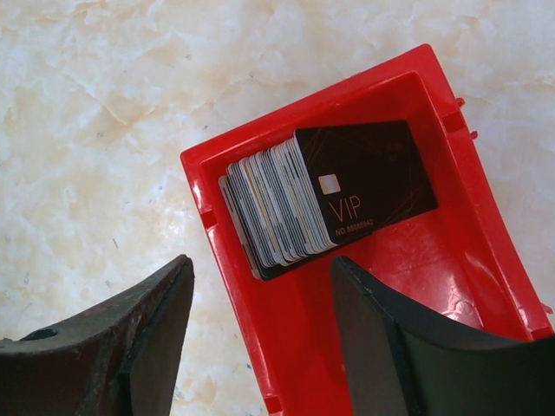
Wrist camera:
Find the distance between the black card marked VIP at (365, 178) and the credit cards at (279, 212). I need it in millimeters. Format: JSON Answer: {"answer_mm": 45}
Checking: how far is the red plastic bin at (426, 285) from my camera right now? I need it in millimeters. Format: JSON Answer: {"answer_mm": 223}
The surface at (360, 177) — depth? I need it in millimeters. Format: JSON Answer: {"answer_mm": 182}
Along the viewing direction, how far away is the credit cards at (279, 212)? I need it in millimeters. Format: JSON Answer: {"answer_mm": 177}
Let me check the distance from the red plastic bin at (426, 285) to the surface at (405, 27). I need it in millimeters. Format: JSON Answer: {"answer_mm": 156}
Camera-to-black card marked VIP at (365, 178) range? I need it in millimeters. Format: JSON Answer: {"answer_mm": 183}
